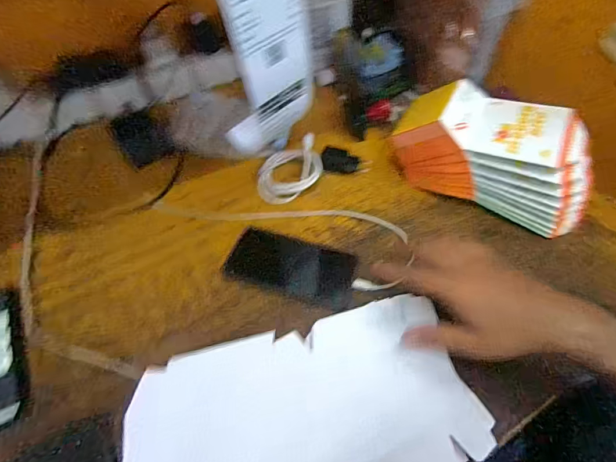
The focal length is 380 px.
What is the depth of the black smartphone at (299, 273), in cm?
48.6
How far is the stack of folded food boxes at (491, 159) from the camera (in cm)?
53.5
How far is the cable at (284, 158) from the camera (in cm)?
57.3
